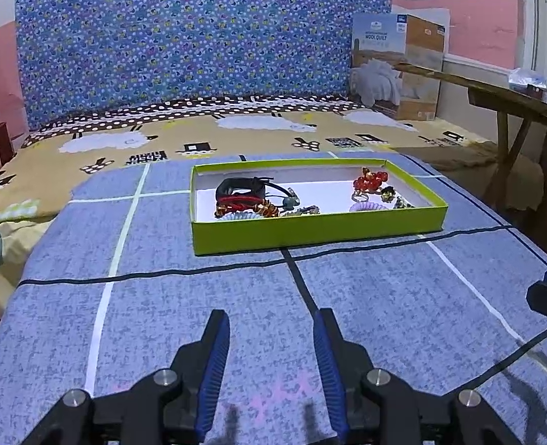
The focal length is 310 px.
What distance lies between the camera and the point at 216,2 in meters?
1.16

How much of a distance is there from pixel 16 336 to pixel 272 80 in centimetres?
151.9

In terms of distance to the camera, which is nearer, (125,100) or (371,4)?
(125,100)

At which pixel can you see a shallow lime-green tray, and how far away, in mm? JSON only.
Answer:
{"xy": [315, 235], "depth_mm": 289}

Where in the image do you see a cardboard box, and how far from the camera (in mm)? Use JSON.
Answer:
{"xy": [406, 55], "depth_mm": 1142}

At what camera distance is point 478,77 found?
1127 millimetres

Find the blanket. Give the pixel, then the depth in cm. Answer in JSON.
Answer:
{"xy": [376, 295], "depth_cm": 23.4}

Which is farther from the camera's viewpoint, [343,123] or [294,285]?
[343,123]

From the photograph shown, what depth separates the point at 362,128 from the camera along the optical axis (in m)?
1.07

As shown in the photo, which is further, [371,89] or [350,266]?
[371,89]

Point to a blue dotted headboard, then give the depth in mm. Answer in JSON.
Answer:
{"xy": [199, 32], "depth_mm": 1208}

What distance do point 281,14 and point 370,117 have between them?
673mm

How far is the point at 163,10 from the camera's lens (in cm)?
109.7

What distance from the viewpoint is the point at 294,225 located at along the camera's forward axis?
27.9 centimetres

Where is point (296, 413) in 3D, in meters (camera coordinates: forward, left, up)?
(0.147, -0.013, -0.104)

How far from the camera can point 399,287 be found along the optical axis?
0.24 metres

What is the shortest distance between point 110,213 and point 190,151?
0.45m

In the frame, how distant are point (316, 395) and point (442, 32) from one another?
1.64 m

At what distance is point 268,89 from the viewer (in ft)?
4.79

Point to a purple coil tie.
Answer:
[364,207]

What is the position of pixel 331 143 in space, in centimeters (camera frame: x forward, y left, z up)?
(85.2, -16.3, 22.3)

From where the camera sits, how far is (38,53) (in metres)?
0.96
